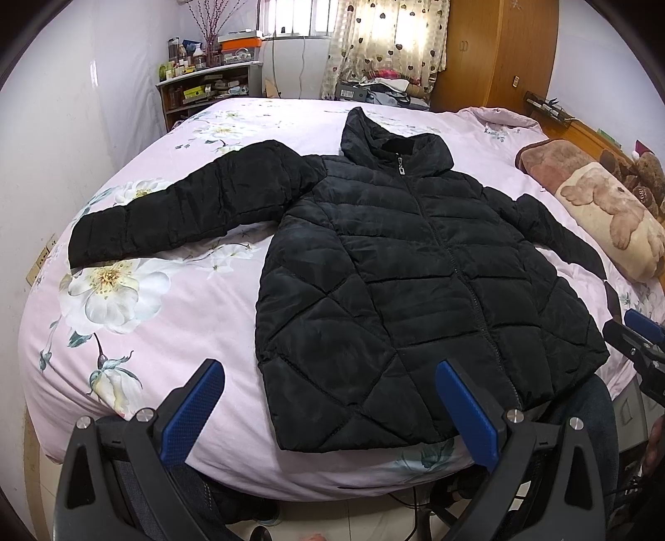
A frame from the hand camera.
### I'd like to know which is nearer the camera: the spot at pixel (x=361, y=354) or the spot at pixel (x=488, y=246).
the spot at pixel (x=361, y=354)

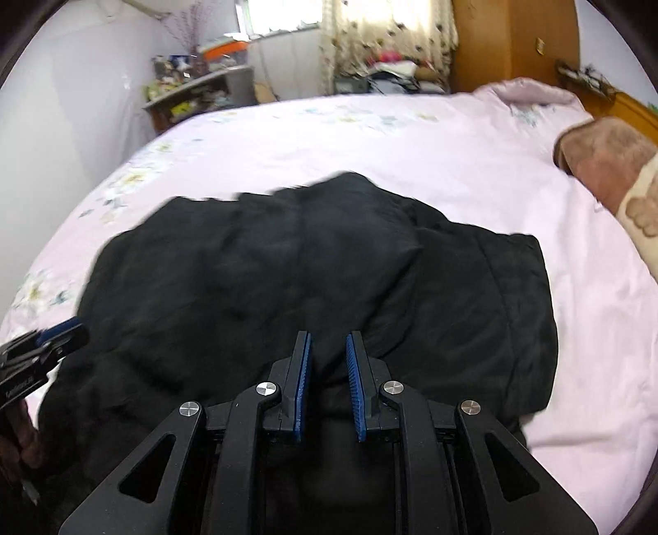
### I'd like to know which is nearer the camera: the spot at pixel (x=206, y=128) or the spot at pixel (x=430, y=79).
the spot at pixel (x=206, y=128)

